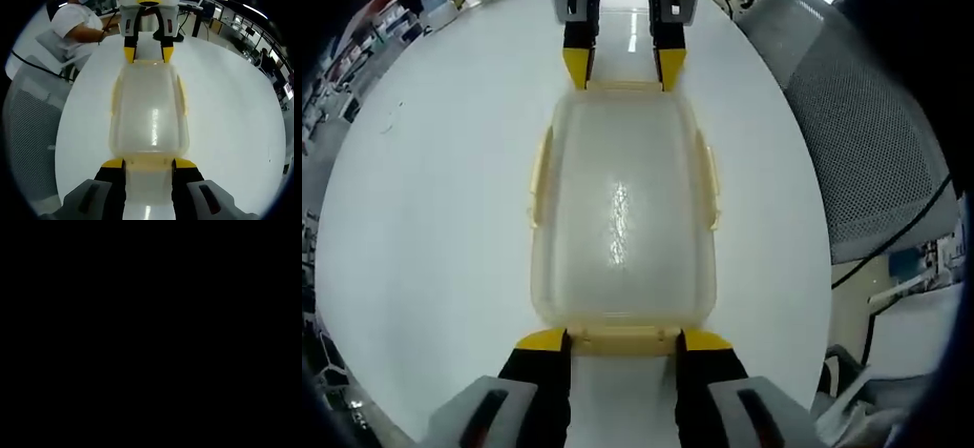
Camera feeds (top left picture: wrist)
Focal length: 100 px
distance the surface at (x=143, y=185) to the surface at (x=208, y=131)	5.1 inches
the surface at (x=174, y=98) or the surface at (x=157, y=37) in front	the surface at (x=174, y=98)
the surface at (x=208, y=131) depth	5.3 inches
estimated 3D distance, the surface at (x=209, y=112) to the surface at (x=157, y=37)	10.4 inches
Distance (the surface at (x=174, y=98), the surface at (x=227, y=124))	4.7 inches
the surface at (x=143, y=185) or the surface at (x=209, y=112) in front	the surface at (x=143, y=185)
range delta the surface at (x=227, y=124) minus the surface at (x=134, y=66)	-1.7 inches
